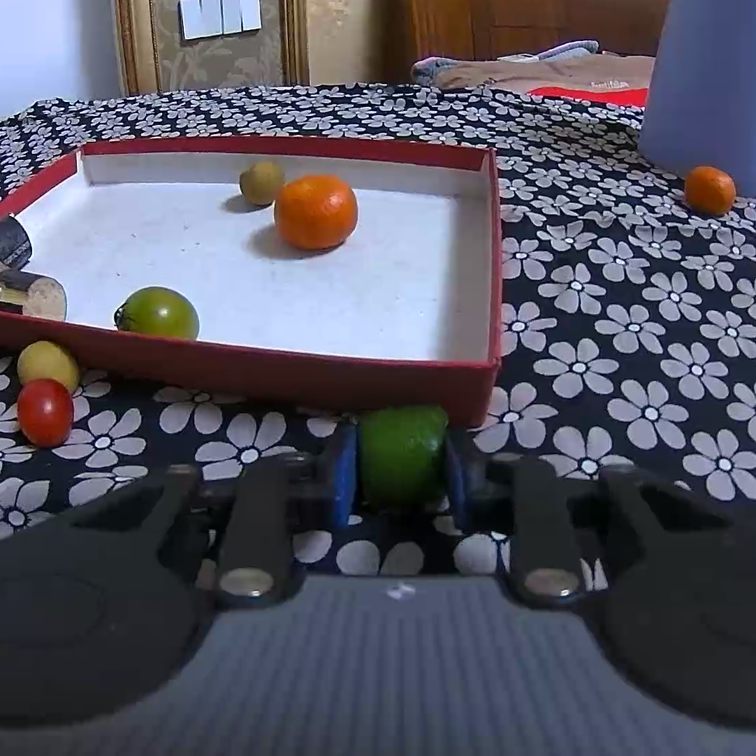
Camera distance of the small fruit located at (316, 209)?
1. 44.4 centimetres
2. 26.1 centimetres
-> 2. 26.1 centimetres
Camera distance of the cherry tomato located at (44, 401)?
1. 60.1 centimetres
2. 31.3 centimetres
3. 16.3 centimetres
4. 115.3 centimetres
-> 3. 16.3 centimetres
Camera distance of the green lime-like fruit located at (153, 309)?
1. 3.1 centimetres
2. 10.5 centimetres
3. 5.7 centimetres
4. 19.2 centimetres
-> 4. 19.2 centimetres
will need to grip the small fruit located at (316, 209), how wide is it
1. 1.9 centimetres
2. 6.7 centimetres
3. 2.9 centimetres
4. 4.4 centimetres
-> 4. 4.4 centimetres
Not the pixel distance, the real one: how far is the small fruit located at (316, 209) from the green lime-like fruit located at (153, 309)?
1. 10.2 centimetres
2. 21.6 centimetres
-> 1. 10.2 centimetres
